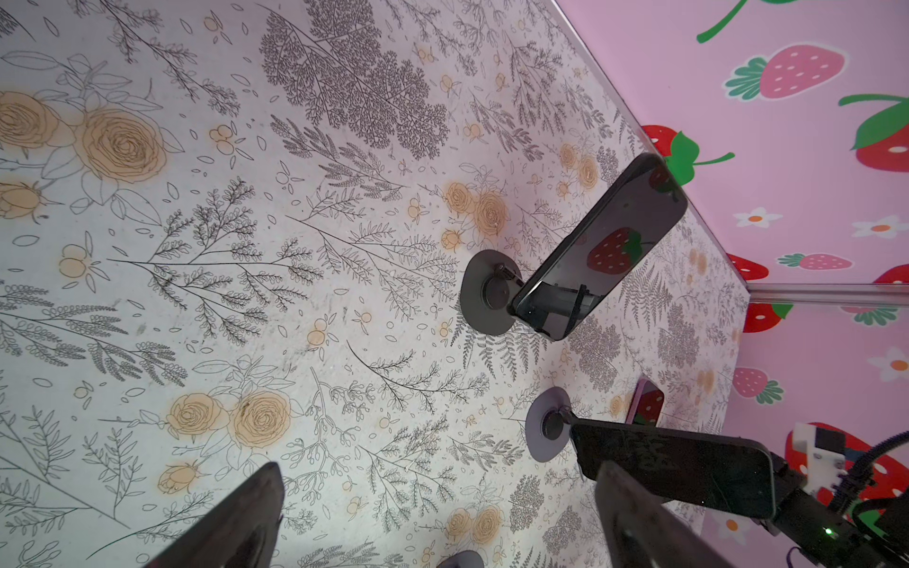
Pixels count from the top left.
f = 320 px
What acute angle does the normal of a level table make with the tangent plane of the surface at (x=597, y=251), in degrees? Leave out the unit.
58

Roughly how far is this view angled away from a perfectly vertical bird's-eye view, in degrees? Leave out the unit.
32

